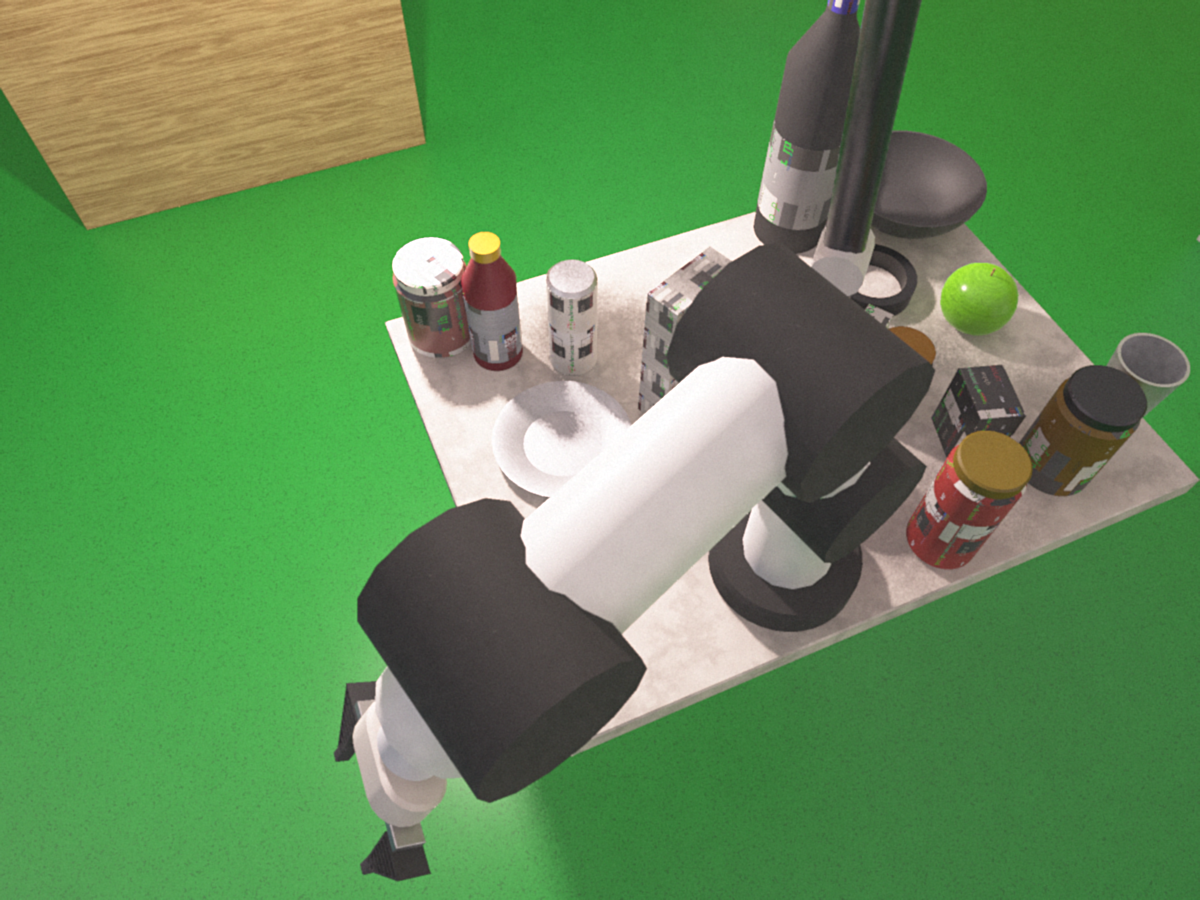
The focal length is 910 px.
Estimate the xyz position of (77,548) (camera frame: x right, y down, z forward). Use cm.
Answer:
(-99.9, 18.8, 173.9)

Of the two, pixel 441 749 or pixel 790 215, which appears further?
pixel 790 215

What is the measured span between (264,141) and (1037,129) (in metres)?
2.023

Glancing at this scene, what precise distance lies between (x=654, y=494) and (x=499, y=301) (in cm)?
49.3

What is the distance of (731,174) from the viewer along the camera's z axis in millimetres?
2350

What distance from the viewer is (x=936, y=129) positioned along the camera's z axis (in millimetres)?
2461

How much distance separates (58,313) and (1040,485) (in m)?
2.055

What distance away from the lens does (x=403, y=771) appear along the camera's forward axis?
531 mm

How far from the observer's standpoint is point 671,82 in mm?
2560

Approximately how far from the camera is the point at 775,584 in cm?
83.9

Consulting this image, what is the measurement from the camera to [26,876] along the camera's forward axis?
142.5 cm

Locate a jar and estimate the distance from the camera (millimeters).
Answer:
(432, 297), 945 millimeters

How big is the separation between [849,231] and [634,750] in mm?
999

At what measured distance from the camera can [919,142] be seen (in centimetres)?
117.5

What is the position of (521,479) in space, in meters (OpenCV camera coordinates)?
(-0.080, 0.030, 0.925)

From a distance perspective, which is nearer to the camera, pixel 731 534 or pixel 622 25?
pixel 731 534

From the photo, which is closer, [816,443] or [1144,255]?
[816,443]

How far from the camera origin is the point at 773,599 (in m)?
0.834
